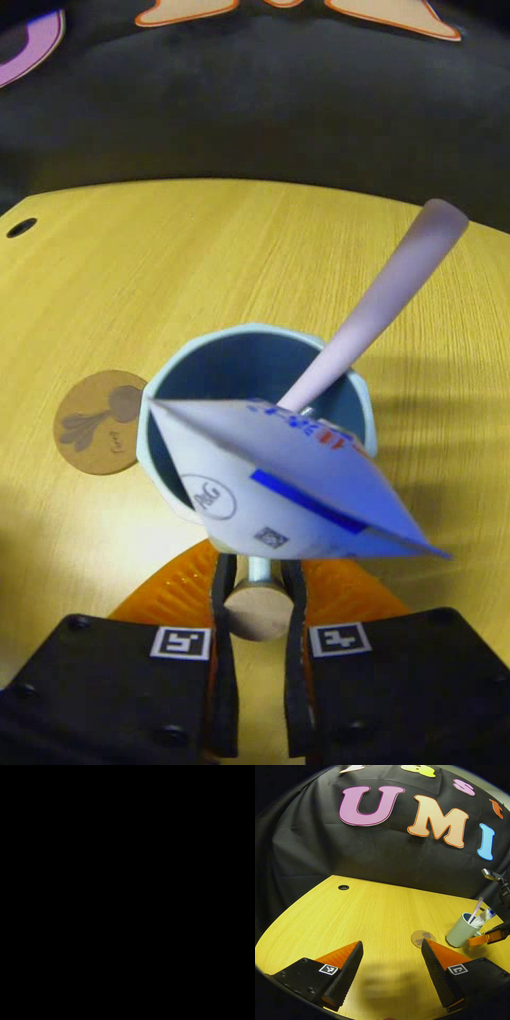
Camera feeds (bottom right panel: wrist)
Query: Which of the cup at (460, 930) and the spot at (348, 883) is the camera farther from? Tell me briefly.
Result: The spot at (348, 883), by depth.
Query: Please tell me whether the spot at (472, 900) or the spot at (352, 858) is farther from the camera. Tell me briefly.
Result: The spot at (472, 900) is the more distant one.
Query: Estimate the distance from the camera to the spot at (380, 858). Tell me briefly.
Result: The depth is 21.2 inches.
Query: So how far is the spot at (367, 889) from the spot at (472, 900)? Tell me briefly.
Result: I'd say 29.3 inches.
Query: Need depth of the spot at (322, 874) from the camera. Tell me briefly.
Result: The spot at (322, 874) sits about 22.1 inches away.
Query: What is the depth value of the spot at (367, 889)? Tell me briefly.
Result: Close to 21.0 inches.
